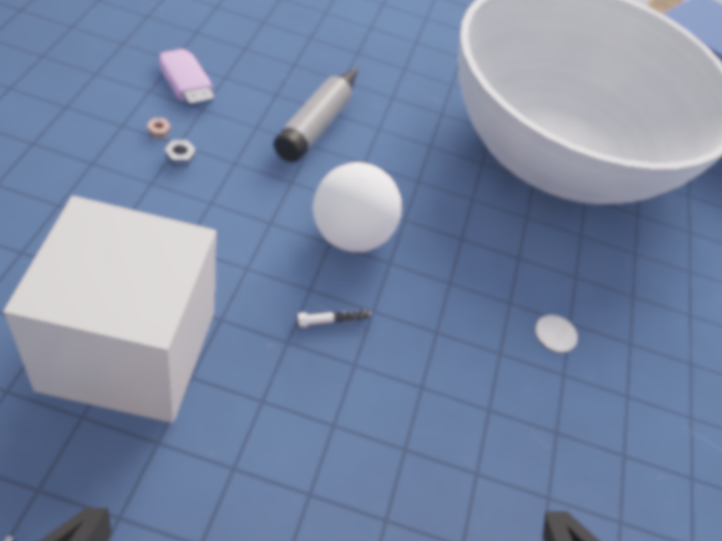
Query: Quick one: depth of the nut seen at (179, 149)?
Result: Around 39.2 cm
Query: Tell me how far it is between the coin seen at (555, 334) and the marker seen at (315, 117).
Result: Around 17.3 cm
Query: Give the depth of the ball seen at (356, 207) relative to the camera.
Result: Around 34.0 cm
Query: What's the z-distance of the coin seen at (555, 334) from the camera?
Result: Around 35.9 cm
